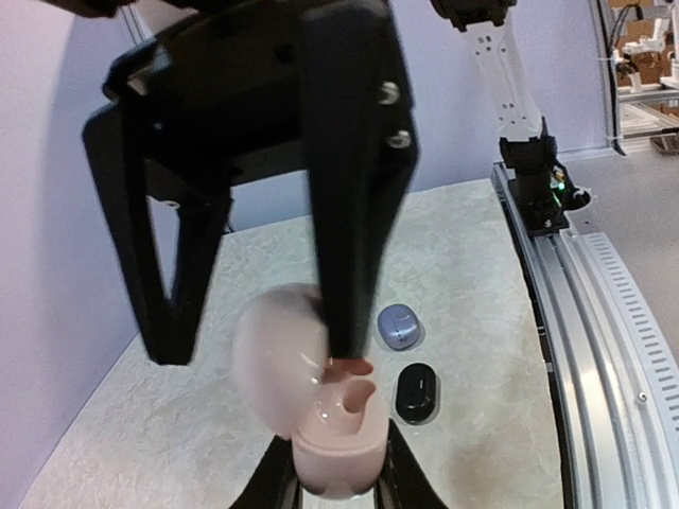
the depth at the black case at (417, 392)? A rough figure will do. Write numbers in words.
Thirty-two centimetres

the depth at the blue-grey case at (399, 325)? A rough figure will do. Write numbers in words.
Forty-one centimetres

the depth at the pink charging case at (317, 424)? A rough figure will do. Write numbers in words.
Seven centimetres

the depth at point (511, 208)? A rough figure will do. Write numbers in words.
Fifty-seven centimetres

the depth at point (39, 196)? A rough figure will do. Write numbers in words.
Fifty centimetres

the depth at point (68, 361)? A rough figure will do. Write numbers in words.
Fifty-one centimetres

